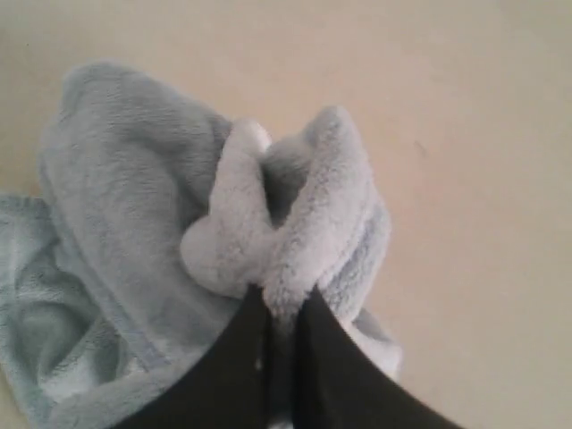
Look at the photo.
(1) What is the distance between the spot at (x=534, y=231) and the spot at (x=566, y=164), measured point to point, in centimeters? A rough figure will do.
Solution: 7
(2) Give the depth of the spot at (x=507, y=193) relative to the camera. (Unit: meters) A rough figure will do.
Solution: 0.38
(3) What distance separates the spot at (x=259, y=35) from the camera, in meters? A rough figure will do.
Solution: 0.41
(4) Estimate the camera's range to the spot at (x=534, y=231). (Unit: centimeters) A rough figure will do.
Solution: 37
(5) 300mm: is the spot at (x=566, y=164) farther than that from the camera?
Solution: yes
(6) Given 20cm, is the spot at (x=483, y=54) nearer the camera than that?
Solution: no
